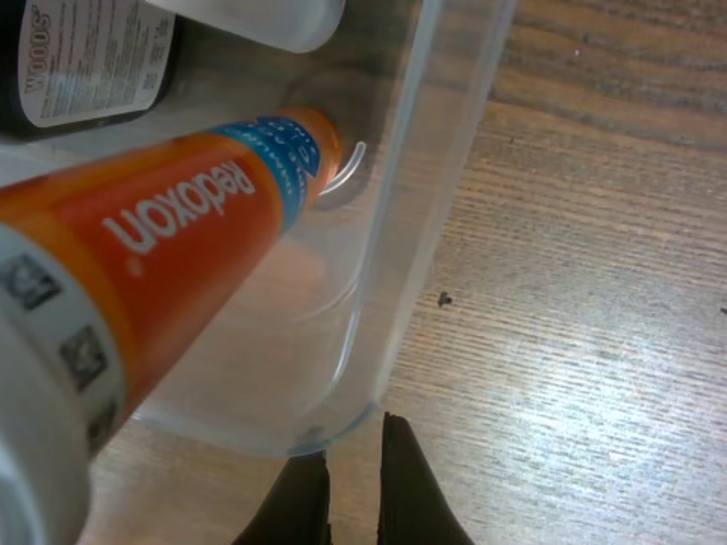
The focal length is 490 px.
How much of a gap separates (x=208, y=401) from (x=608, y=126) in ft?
0.578

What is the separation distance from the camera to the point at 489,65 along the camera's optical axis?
0.473ft

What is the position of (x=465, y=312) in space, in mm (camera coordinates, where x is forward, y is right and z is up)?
(174, 35, -14)

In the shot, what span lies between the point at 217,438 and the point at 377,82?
0.158 meters

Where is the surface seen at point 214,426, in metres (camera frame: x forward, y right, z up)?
(0.206, -0.064, -0.066)

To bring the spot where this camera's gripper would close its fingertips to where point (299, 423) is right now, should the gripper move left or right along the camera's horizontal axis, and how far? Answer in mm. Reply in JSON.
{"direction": "left", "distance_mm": 20}

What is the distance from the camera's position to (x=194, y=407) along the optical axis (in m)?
0.204

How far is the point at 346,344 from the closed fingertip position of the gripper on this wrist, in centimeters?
8.6

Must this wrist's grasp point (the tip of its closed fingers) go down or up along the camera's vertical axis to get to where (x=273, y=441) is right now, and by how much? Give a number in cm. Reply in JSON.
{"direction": "down", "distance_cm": 3.6}

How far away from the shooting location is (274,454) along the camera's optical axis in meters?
0.207

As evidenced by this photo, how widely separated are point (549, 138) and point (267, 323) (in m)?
0.113

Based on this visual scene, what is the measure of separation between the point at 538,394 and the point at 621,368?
29 mm

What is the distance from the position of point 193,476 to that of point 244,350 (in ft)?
0.247

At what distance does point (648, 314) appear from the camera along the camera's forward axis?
0.167 m

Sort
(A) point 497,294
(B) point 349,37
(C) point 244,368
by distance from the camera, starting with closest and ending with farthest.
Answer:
(B) point 349,37
(A) point 497,294
(C) point 244,368

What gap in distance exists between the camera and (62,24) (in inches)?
3.78

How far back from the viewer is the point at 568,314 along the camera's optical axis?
6.70 inches

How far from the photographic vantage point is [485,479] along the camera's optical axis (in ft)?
0.654

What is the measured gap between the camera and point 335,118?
154mm

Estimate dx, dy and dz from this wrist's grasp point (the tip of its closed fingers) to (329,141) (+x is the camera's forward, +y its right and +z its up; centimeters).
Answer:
(5.0, -0.4, 7.3)

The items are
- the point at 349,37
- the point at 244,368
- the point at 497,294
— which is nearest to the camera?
the point at 349,37

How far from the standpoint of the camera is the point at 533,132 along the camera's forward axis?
15.1cm

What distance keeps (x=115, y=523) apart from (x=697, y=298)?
268 millimetres

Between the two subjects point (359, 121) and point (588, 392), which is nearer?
point (359, 121)

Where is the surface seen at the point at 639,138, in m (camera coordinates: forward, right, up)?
(0.149, 0.081, 0.040)

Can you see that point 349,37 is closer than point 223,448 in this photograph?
Yes
